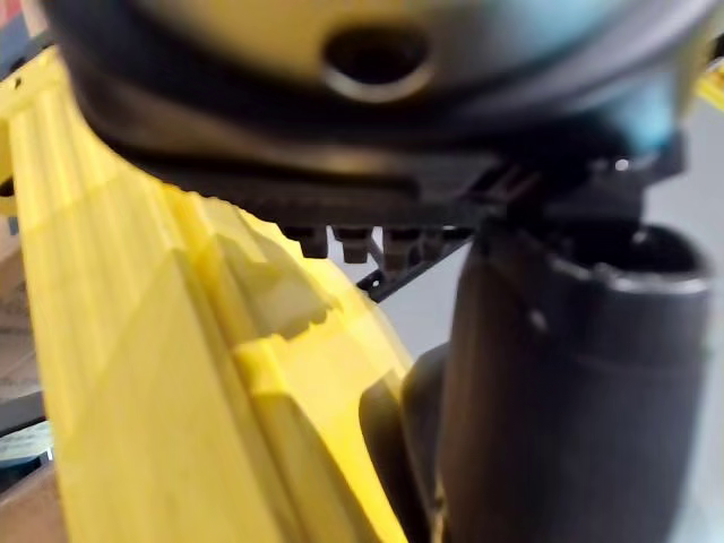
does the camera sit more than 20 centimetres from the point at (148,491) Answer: no
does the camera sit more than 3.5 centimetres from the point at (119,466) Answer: yes
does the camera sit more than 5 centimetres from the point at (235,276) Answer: yes
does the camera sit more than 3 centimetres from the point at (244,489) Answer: yes
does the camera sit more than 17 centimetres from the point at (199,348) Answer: no
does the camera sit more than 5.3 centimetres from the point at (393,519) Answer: yes
